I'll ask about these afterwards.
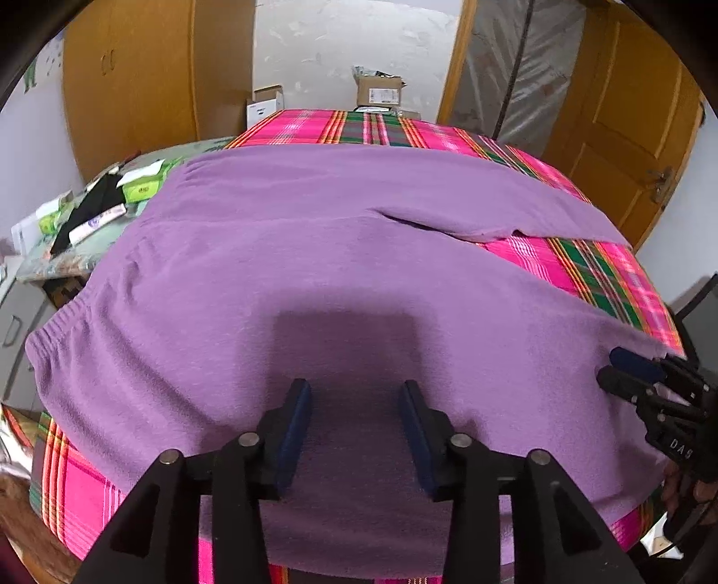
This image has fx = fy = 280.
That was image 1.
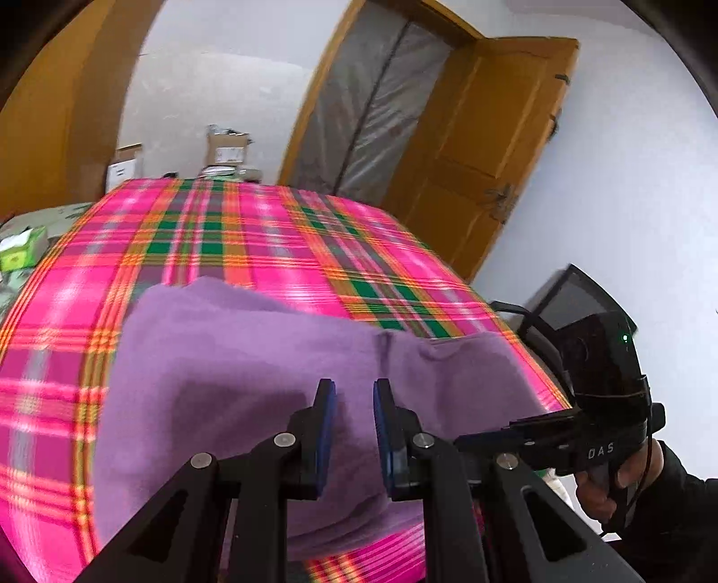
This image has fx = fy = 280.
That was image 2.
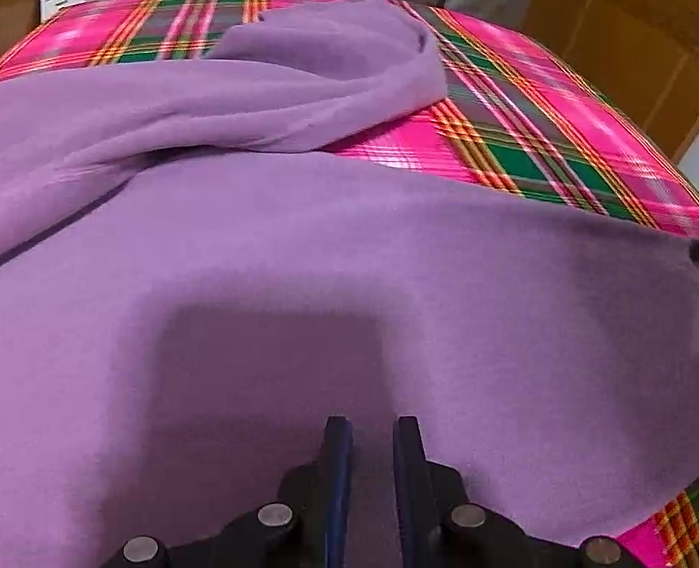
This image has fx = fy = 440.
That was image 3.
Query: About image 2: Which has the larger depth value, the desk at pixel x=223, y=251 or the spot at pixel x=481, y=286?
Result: The spot at pixel x=481, y=286.
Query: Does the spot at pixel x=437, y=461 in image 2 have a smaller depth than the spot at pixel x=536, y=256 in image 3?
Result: Yes.
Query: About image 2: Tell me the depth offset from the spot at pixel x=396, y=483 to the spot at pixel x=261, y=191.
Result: About 51.4 centimetres.
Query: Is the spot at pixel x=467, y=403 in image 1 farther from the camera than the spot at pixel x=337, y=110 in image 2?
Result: No.
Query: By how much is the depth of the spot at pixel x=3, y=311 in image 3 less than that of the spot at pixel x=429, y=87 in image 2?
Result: 126.5 centimetres.
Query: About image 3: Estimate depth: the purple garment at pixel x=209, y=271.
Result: About 16.1 centimetres.
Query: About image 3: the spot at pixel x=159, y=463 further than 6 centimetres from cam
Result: Yes.
